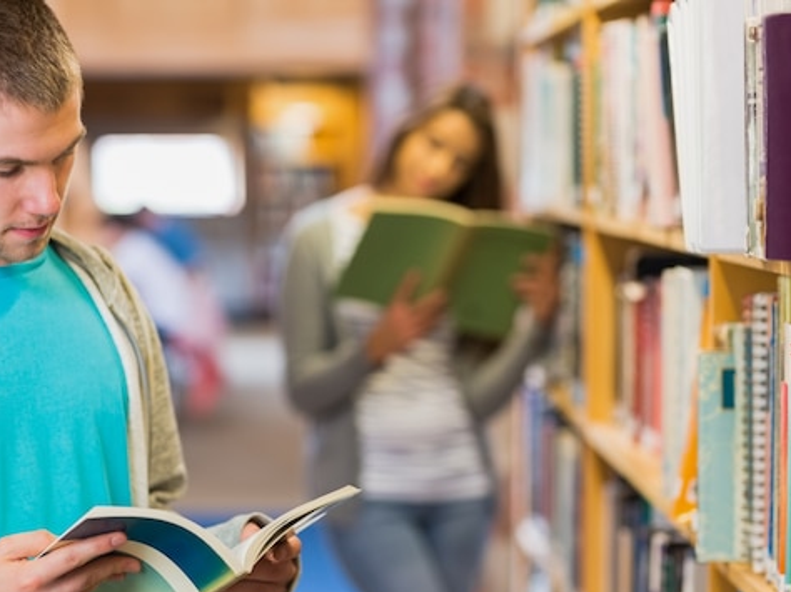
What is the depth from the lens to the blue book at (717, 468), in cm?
214.8
